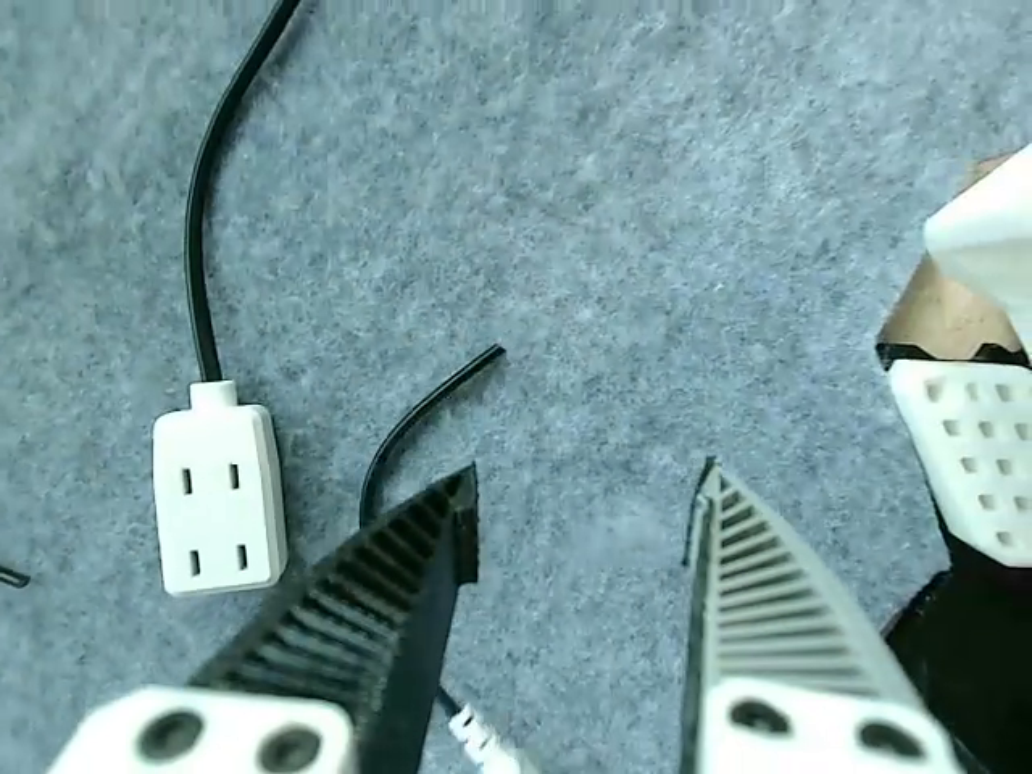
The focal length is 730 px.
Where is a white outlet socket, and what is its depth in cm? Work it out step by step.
Pixel: (220, 502)
Edge pixels: (207, 382), (227, 591)
Span in the image = √((227 − 207)² + (591 − 382)²) = 210 px
Physical span ≈ 5.6 cm
Depth = focal length × physical span / span in the image = 730 × 5.6 / 210 = 19.5 cm
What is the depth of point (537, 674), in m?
0.21
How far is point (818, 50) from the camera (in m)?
0.19
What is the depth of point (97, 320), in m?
0.21
